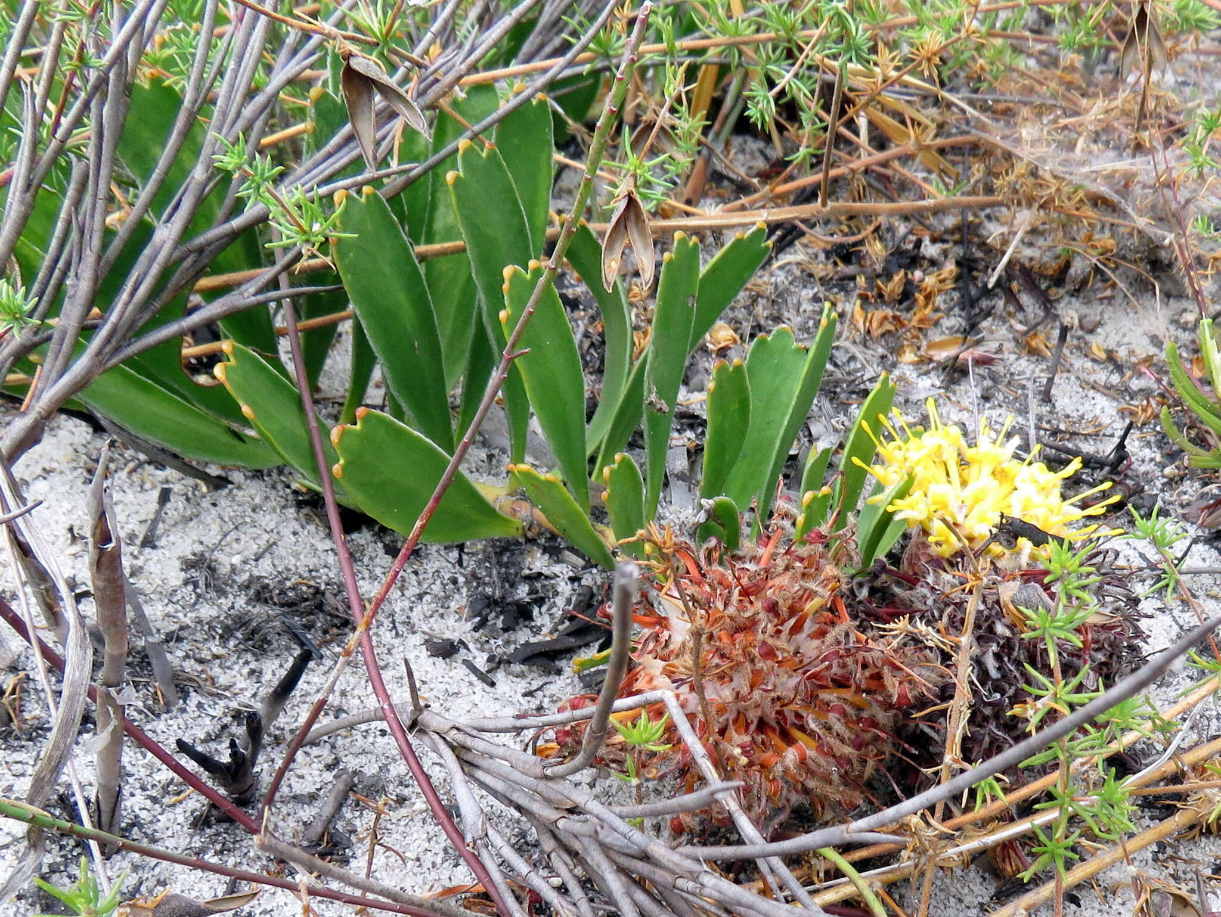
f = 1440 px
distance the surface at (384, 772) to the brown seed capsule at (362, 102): 12.1 centimetres
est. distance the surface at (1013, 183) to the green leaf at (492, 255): 15.0 centimetres
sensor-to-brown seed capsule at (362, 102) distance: 22.4 centimetres
